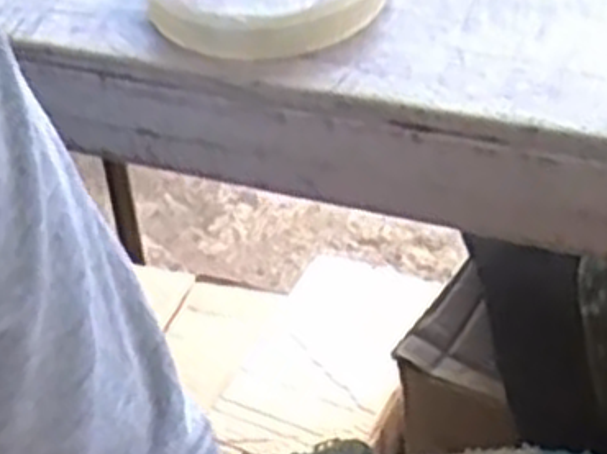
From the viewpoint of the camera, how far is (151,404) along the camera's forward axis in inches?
13.02

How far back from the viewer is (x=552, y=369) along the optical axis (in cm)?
66.2

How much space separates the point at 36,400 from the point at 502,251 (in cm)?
42.2

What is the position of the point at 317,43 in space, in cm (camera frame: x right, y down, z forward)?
(0.5, -6.4, 40.9)

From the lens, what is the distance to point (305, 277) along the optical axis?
1.076 metres

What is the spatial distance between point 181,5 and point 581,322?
0.326 m

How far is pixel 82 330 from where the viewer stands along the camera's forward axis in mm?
295

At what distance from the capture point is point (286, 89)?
40.1cm

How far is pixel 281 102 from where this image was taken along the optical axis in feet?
1.322

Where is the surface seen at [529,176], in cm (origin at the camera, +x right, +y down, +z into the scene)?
(7.3, -1.6, 38.3)

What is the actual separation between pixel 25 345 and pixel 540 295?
0.433 meters

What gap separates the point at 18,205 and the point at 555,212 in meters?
0.190

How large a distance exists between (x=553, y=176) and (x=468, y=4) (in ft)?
0.272

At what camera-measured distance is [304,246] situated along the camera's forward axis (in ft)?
4.732

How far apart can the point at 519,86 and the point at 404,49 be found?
0.141ft

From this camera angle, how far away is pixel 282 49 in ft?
1.337

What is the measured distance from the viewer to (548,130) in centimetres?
37.9

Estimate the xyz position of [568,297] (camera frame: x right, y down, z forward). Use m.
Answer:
(0.145, 0.039, 0.650)
